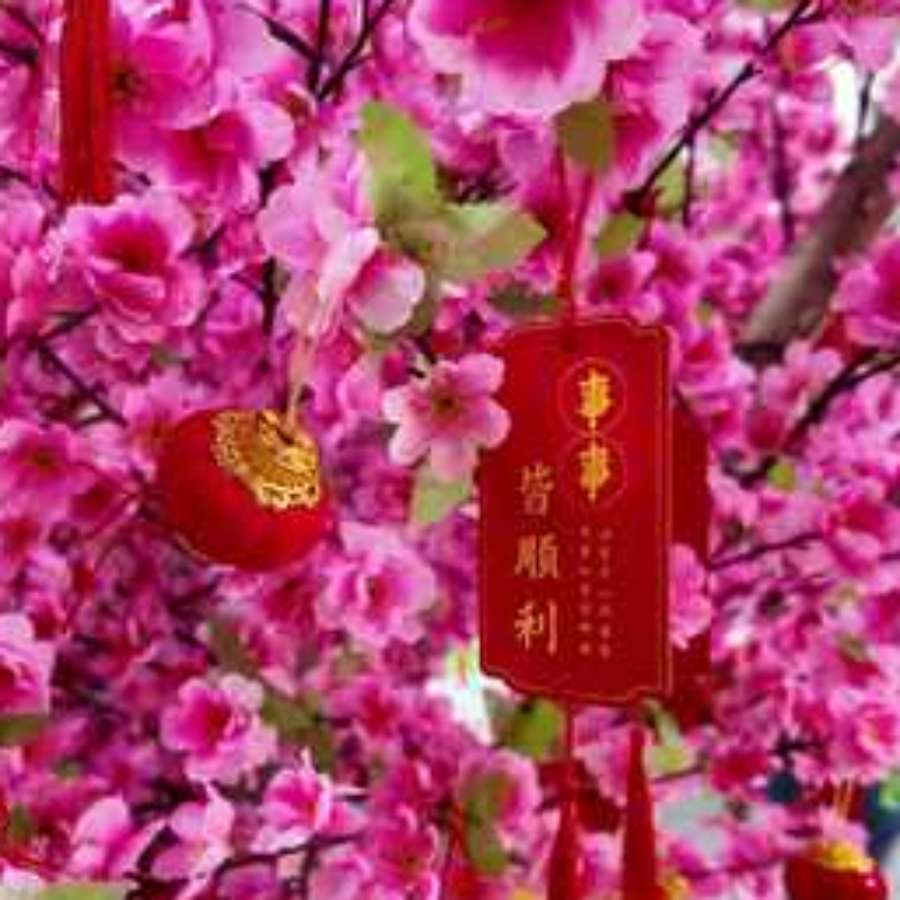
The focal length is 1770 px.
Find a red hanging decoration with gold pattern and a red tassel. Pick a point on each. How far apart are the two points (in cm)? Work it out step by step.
Red hanging decoration with gold pattern: at (579, 516), depth ≈ 44.4 cm
Red tassel: at (642, 842), depth ≈ 54.1 cm
Difference across the image ≈ 10.6 cm
Depth difference = 54.1 - 44.4 = 9.7 cm
Total distance = sqrt(difference across the image^2 + depth difference^2) = sqrt(10.6^2 + 9.7^2) = 14.4 cm
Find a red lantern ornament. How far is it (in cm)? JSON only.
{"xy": [243, 488], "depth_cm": 39.2}
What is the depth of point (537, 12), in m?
0.346
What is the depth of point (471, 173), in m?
0.566
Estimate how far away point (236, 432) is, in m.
0.400
